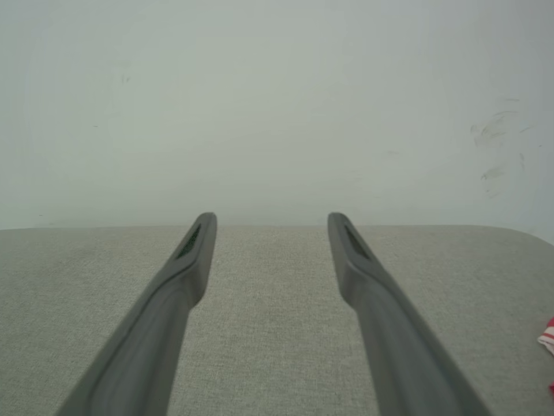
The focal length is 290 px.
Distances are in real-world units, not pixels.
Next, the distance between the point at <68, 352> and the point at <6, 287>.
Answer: The point at <6, 287> lies at a distance from the point at <68, 352> of about 187 mm.
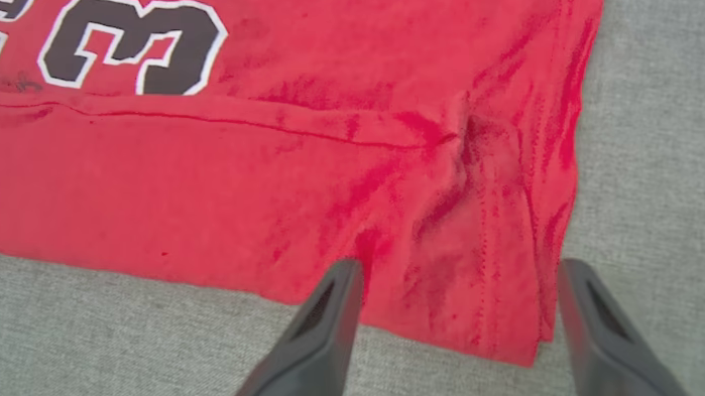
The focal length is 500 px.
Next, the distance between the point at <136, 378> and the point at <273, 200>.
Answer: The point at <273, 200> lies at a distance from the point at <136, 378> of about 79 mm.
